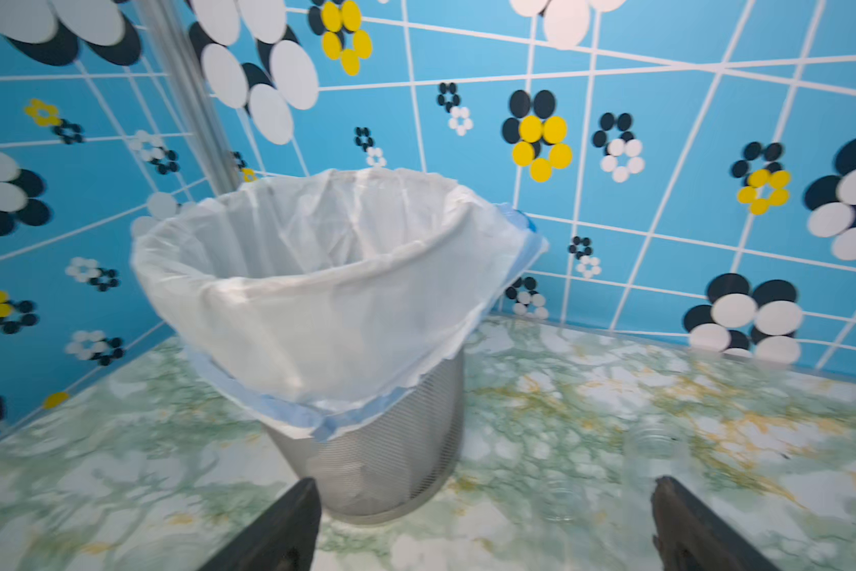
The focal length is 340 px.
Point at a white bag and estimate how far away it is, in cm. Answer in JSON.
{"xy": [330, 280], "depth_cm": 18.6}
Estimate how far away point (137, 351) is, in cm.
60.2
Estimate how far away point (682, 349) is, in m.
0.560
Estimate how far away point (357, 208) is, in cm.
37.3
